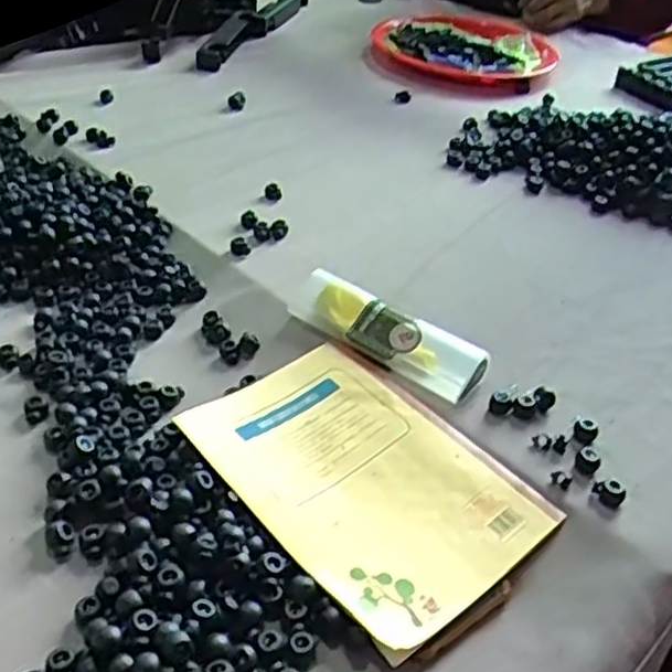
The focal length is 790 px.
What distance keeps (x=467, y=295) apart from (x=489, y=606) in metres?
0.283

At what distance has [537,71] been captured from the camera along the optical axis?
43.53 inches

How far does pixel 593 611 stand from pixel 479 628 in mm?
62

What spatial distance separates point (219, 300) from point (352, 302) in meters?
0.116

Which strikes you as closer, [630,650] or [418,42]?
[630,650]

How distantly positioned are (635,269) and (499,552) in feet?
1.225

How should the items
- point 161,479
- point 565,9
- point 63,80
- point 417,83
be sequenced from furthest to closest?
point 565,9, point 417,83, point 63,80, point 161,479

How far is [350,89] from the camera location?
1059 mm

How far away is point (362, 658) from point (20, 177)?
0.587 metres

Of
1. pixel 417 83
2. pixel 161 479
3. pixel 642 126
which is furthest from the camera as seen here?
pixel 417 83

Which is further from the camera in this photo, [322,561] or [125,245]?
[125,245]

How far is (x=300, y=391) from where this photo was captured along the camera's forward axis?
1.818ft

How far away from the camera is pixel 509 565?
44.5 cm

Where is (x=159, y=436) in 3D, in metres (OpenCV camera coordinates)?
(-0.115, 0.066, 0.520)

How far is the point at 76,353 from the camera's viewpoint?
1.901 ft

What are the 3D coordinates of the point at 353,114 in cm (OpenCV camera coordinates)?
(2.2, -27.8, 99.0)

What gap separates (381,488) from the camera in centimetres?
48.8

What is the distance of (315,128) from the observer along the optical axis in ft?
3.043

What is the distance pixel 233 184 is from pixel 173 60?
0.382 m

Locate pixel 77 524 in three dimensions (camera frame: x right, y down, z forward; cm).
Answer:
(-14.8, 10.8, 45.8)

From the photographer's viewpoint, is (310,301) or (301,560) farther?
(310,301)

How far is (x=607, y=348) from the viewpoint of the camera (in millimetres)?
634

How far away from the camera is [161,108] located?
929mm
